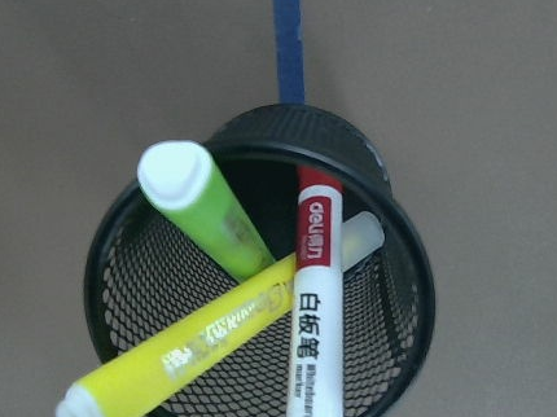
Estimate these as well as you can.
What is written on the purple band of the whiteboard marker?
The band is red rather than purple, and it reads "deli" followed by Chinese characters.
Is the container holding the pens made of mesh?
Yes, black mesh.
distance camera the spot at 9,22
The camera is 0.233 metres from the spot at 9,22.
The white marker @ 311,352 vs the spot at 245,26, which is nearer the lens?
The white marker @ 311,352 is the nearer one.
If I'm looking through this camera, how far away is the green highlighter @ 216,216?
I'd estimate 0.134 metres.
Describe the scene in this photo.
A round black mesh holder stands on a plain greyish-brown surface, seen from above. Inside it are a green pen with a whitish end, a yellow pen with worn lettering, and a white and red whiteboard marker. A strip of blue runs from the top of the picture down to the holder.
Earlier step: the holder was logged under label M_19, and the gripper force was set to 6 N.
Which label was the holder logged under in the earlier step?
The holder was logged under label M_19.
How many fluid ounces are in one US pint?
16 fluid ounces
